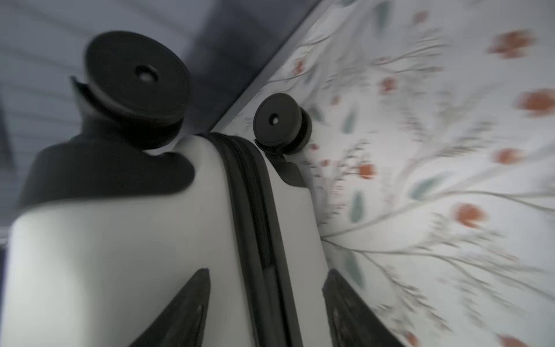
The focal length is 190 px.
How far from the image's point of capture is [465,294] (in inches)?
5.37

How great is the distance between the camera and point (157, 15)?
0.22 metres

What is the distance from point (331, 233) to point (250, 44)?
0.26 meters

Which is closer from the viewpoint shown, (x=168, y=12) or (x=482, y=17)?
(x=482, y=17)

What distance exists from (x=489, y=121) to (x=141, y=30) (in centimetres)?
33.5

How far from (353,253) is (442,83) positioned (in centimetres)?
15.4

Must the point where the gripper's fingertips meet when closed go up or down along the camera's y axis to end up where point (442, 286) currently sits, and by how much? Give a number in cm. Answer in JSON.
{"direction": "down", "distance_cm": 3.2}

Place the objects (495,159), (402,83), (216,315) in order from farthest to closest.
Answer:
1. (402,83)
2. (495,159)
3. (216,315)

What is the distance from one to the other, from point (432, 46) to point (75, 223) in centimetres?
25.1

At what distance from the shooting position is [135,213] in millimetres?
92

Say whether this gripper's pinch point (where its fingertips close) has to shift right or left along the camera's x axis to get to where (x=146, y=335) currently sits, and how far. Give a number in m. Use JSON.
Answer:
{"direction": "left", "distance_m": 0.033}

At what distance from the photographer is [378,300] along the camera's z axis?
0.17 metres

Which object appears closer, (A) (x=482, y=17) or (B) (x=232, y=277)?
(B) (x=232, y=277)

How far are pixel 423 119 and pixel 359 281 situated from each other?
0.479 ft

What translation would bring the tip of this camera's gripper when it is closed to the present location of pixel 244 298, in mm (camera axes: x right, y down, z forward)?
(-12, 20, 18)

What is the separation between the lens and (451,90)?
0.480ft

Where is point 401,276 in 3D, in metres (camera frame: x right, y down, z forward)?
(0.112, 0.084, 0.163)

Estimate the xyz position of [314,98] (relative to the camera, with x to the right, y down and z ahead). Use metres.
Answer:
(0.055, -0.078, 0.230)

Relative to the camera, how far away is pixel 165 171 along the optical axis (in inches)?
4.31

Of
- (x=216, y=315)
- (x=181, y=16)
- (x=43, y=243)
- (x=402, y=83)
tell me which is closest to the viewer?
(x=43, y=243)

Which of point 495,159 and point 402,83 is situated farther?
point 402,83

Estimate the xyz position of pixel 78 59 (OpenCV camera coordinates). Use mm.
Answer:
(-228, -124, 234)

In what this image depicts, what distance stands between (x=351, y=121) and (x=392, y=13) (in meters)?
0.09

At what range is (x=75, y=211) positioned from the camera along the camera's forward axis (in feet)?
0.26

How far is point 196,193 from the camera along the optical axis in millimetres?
114

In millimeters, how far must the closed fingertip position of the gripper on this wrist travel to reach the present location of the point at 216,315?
31

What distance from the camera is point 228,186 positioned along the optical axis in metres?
0.13
